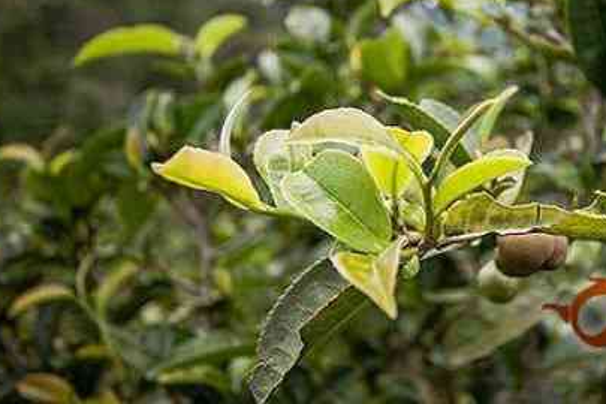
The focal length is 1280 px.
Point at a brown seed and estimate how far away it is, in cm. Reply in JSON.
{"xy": [524, 253], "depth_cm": 44.7}
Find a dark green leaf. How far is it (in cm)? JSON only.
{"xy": [605, 35], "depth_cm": 56.4}
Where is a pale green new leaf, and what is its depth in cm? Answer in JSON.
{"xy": [527, 219], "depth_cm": 41.4}
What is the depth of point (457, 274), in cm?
80.4
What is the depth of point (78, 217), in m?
0.733
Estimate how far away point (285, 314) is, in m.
0.417
